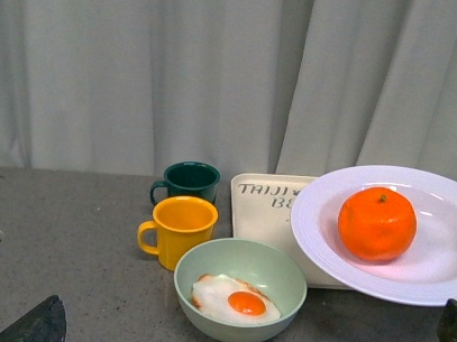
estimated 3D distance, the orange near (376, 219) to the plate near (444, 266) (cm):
7.8
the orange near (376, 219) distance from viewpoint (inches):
16.6
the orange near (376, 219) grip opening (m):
0.072
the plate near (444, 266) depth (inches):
16.5
